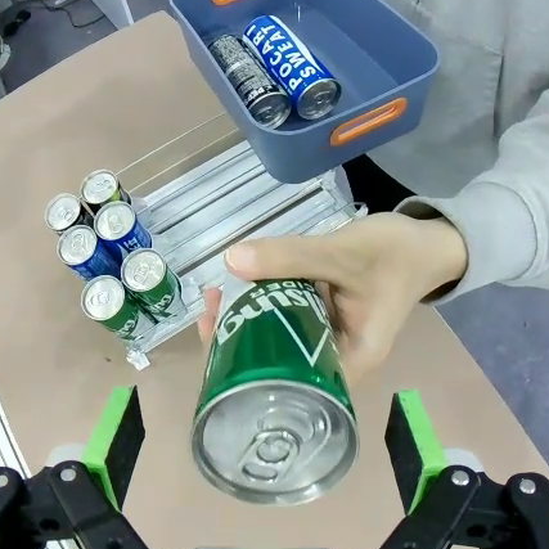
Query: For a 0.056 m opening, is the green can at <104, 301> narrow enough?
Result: Yes
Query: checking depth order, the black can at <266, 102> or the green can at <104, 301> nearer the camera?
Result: The black can
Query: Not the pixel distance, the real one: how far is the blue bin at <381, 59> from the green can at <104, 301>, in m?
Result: 0.402 m
